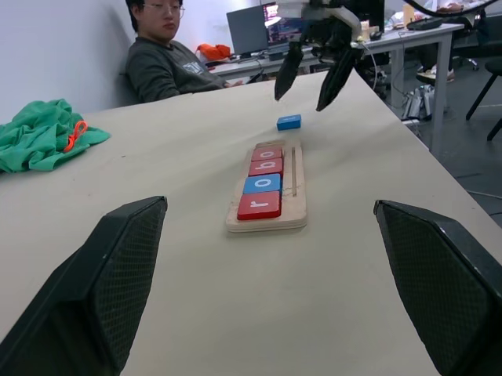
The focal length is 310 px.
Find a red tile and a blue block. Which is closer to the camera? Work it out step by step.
Red tile: pixel (256, 205), depth ~ 22.5 cm
Blue block: pixel (267, 183), depth ~ 25.1 cm
Compare the depths: 22.5 < 25.1
Answer: red tile
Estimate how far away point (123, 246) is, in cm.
6.7
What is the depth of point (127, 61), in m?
1.044
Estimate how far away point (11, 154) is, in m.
0.448
